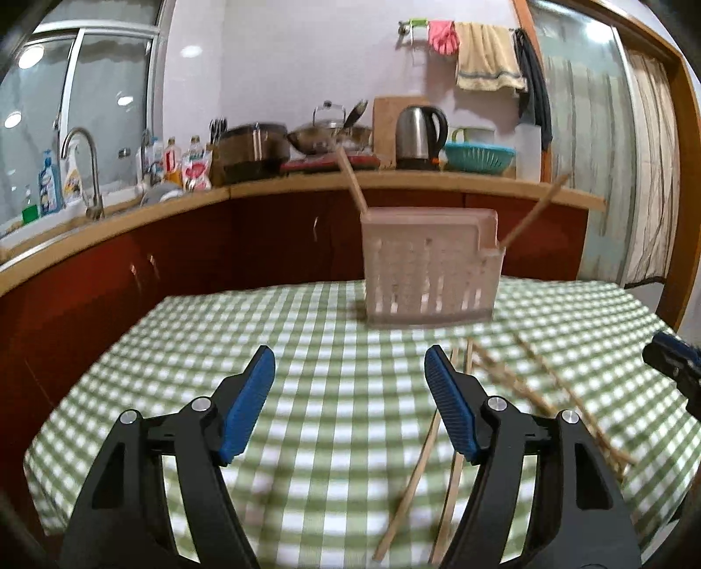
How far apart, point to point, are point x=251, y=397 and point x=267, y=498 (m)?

0.132

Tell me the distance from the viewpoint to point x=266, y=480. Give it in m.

0.159

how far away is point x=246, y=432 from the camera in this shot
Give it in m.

0.077

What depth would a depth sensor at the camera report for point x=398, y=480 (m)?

0.159

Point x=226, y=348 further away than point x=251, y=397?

yes

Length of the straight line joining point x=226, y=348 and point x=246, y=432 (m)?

0.276

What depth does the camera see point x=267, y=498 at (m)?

0.144

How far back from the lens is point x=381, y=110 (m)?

1.024

